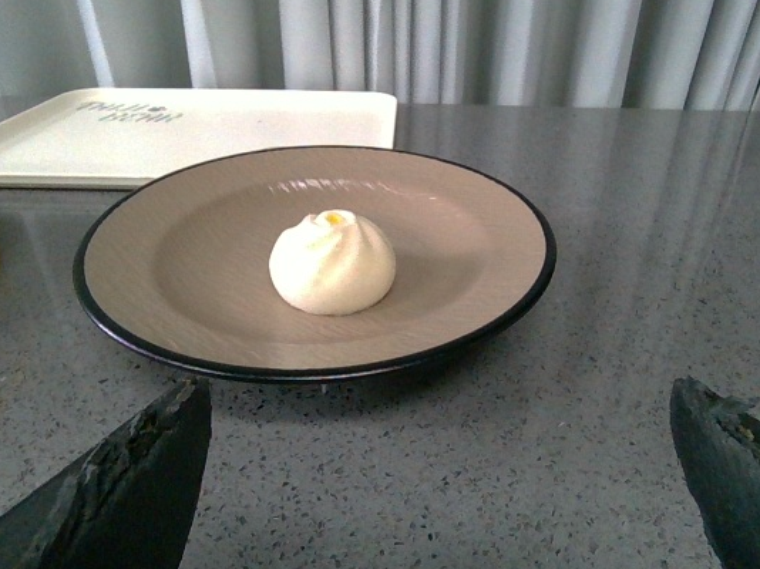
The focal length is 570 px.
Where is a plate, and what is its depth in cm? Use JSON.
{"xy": [171, 263], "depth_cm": 28.4}
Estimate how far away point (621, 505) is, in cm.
19.9
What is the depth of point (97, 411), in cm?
23.8
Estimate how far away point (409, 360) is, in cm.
19.5
